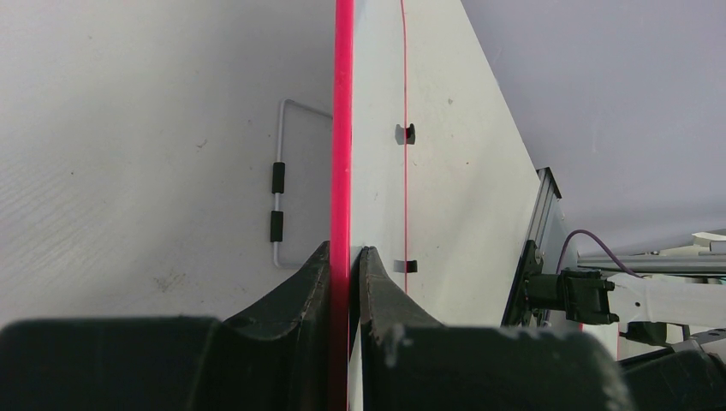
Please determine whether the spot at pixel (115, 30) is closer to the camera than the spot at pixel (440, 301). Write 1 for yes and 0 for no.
1
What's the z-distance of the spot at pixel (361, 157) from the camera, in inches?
5.5 inches
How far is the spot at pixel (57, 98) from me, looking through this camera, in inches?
8.6 inches
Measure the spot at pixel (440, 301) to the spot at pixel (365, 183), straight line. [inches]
14.6 inches
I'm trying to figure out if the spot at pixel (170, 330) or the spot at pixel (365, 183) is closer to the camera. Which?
the spot at pixel (170, 330)
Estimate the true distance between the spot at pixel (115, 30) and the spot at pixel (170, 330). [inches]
11.3 inches
